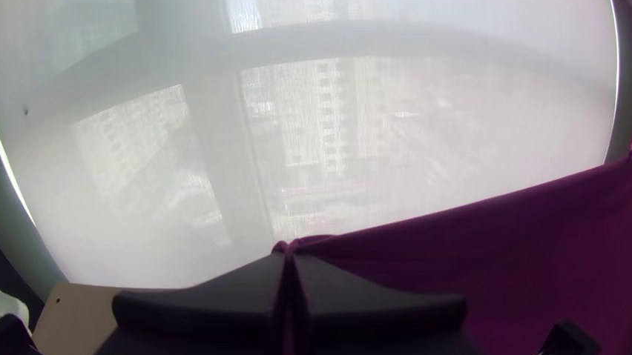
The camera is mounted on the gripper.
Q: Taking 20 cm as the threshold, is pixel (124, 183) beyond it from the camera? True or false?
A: true
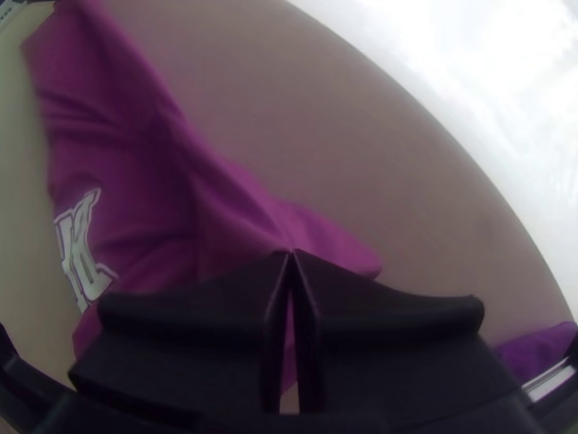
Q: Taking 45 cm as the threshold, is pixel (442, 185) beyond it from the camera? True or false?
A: false
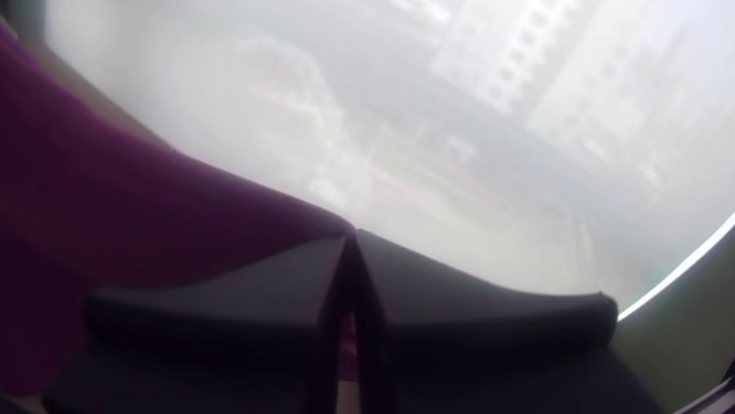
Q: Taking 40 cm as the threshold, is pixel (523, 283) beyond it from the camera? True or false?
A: true
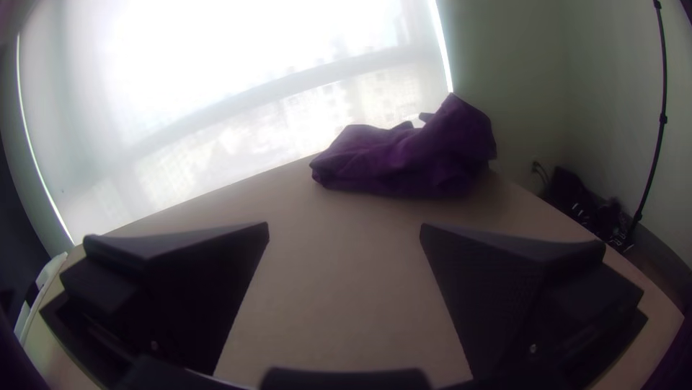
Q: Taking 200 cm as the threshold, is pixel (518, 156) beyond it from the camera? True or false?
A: false
